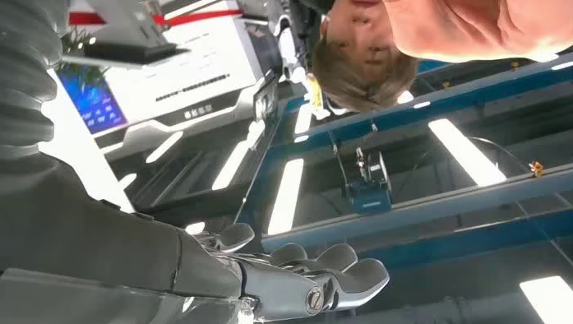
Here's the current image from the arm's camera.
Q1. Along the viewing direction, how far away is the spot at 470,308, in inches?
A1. 78.3 in, roughly.

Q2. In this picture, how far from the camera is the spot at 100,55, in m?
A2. I'd say 1.242 m.

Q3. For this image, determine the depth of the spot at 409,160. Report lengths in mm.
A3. The camera is 3676 mm from the spot at 409,160.

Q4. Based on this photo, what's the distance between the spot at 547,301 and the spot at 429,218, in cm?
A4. About 98.0 cm.

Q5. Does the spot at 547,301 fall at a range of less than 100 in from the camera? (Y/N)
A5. Y

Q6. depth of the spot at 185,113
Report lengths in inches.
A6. Roughly 254.0 in.

